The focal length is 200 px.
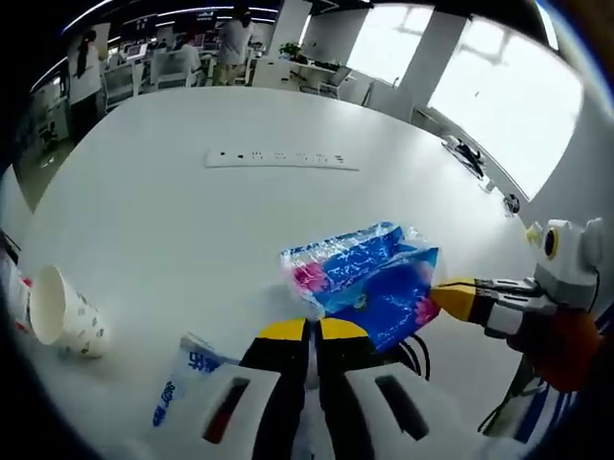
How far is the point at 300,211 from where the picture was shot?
271mm

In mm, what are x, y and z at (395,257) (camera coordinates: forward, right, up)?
(161, 70, -24)

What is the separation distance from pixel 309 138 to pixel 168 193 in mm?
318

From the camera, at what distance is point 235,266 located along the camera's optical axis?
194 millimetres

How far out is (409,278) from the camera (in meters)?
0.154

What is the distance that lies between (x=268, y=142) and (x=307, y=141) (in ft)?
0.299

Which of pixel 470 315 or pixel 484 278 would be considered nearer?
pixel 470 315

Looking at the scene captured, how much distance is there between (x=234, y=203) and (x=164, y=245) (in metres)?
0.105

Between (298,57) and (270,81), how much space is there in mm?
768

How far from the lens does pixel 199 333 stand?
0.462ft

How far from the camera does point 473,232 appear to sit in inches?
15.98

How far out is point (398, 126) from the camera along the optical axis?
2.693ft

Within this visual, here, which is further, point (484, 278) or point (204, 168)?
point (484, 278)

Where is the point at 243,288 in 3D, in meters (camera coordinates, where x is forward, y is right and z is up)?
(0.182, -0.068, -0.059)

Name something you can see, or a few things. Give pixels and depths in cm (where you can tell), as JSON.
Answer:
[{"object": "small blue-printed sachet", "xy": [187, 378], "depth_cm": 10.3}, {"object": "white paper cup", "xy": [62, 315]}, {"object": "white table", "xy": [192, 219], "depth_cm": 21.2}]

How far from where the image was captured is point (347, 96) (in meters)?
2.740

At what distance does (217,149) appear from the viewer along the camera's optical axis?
31.1 centimetres

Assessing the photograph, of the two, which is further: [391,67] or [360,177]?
[391,67]
